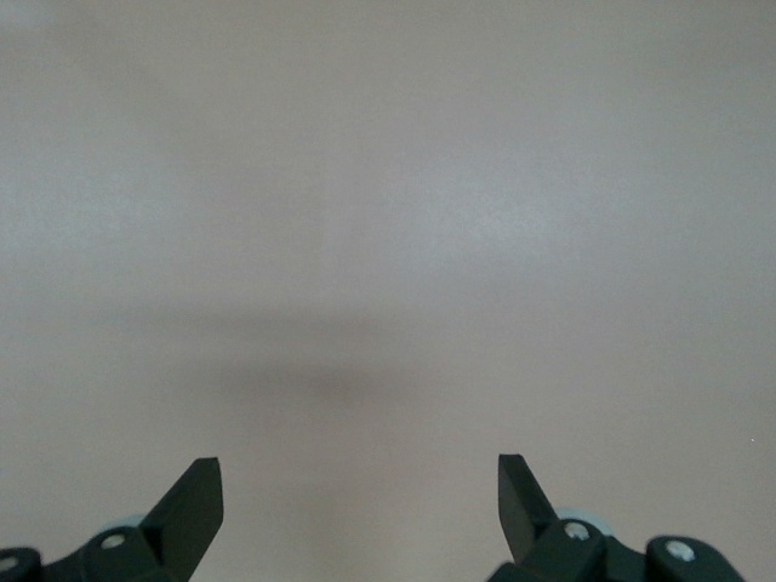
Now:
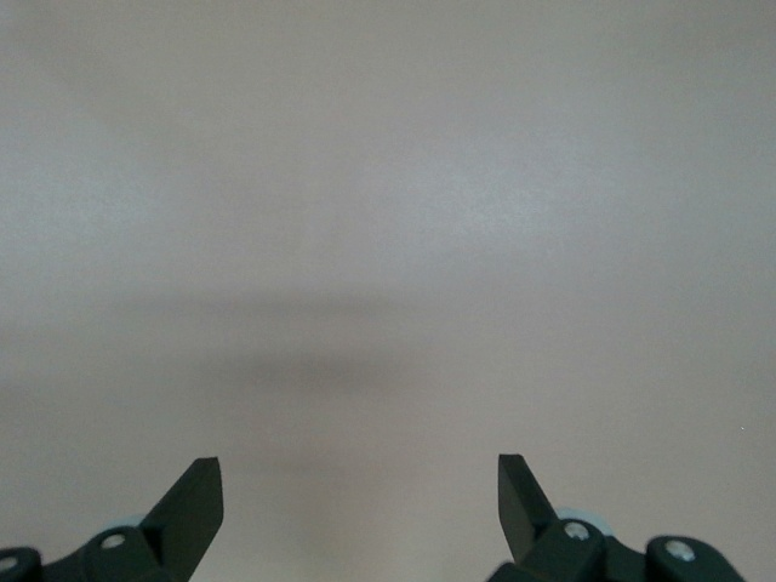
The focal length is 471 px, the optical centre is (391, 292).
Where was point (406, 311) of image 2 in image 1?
[422, 312]
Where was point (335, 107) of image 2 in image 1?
[359, 112]
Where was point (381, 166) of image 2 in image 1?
[402, 171]
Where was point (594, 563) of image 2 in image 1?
on the gripper
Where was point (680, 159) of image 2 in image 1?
[695, 172]
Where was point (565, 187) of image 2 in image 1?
[581, 196]
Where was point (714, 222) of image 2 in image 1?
[727, 235]
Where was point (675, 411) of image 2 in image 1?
[685, 420]
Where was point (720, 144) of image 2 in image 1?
[734, 159]
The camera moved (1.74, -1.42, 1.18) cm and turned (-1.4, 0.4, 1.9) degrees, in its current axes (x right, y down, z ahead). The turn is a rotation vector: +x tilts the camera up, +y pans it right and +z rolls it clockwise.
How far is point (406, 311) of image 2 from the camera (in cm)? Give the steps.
Same point in image 1: (422, 312)
Lens distortion: small
Without the rotation = (422, 312) rotated by (1.4, -0.4, -1.9) degrees = (419, 299)
Disparity in x = 419 - 406 = 13 px
Pixels from centre = 419 - 391 = 28 px
Depth = (focal length * move right - pixels from centre * move ahead) / disparity = (471 * 1.74 - 28 * 1.18) / 13 = (819.54 - 33.04) / 13 = 786.5 / 13 = 60.5 cm
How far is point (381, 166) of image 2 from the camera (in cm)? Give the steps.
Same point in image 1: (402, 171)
Lens distortion: small
Without the rotation = (402, 171) rotated by (1.4, -0.4, -1.9) degrees = (395, 158)
Disparity in x = 395 - 381 = 14 px
Pixels from centre = 395 - 391 = 4 px
Depth = (focal length * move right - pixels from centre * move ahead) / disparity = (471 * 1.74 - 4 * 1.18) / 14 = (819.54 - 4.72) / 14 = 814.82 / 14 = 58.2 cm
